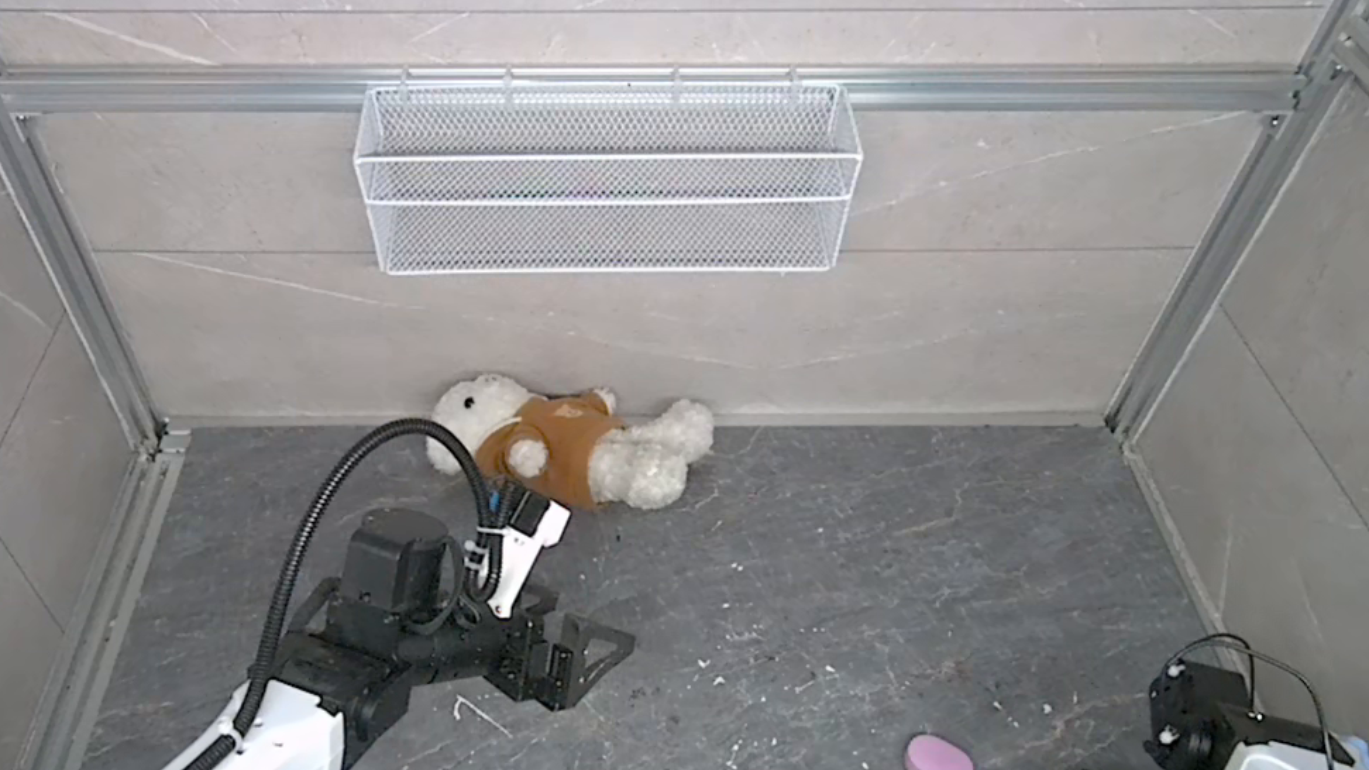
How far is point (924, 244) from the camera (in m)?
1.087
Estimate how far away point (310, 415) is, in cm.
126.4
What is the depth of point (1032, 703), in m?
0.995
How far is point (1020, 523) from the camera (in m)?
1.146
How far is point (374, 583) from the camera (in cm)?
64.5
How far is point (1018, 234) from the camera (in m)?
1.078
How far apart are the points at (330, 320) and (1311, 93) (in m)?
0.986
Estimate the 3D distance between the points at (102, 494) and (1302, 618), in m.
1.278
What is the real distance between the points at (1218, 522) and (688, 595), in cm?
58.4
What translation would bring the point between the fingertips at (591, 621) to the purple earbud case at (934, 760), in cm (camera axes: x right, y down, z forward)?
31.2, 14.0, 12.0
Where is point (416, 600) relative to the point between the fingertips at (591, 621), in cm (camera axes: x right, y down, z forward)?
-11.3, -2.9, -14.8
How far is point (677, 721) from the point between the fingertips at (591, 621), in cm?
22.0
